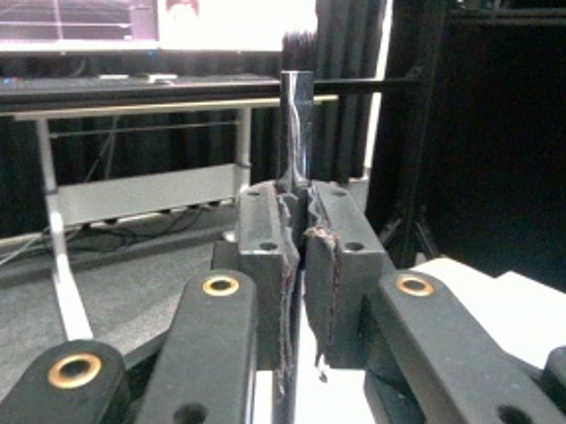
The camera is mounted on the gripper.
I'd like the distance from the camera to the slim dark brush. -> 0.10 meters.
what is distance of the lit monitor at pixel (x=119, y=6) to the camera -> Close to 1.34 meters.
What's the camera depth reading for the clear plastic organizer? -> I don't see any clear plastic organizer in this image.
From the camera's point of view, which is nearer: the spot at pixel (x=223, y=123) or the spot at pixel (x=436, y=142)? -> It looks like the spot at pixel (x=436, y=142) is nearer.
